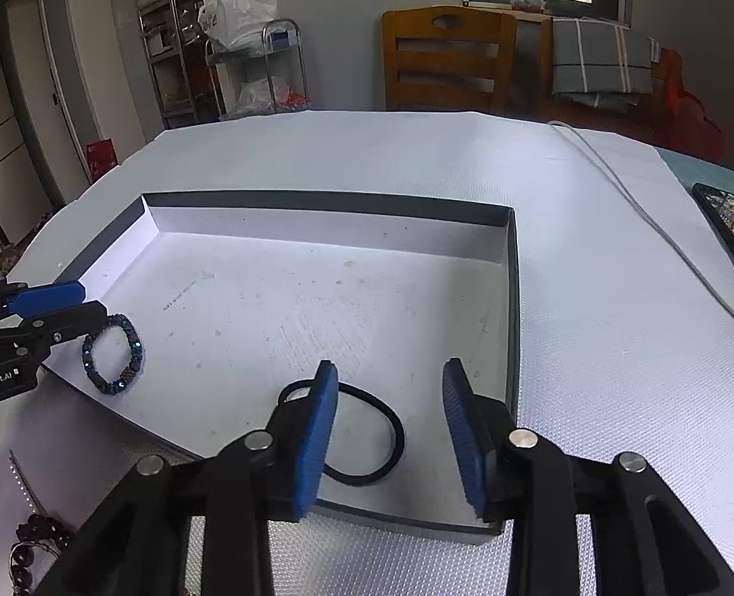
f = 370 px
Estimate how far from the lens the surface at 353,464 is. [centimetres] Approx. 14.2 cm.
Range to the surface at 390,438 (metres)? Approx. 0.148 m.
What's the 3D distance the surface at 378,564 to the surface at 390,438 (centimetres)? Approx. 5.5 cm.
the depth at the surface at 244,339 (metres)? Approx. 0.196 m.
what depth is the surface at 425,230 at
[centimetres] Approx. 21.9 cm.
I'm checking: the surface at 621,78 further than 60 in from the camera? No.
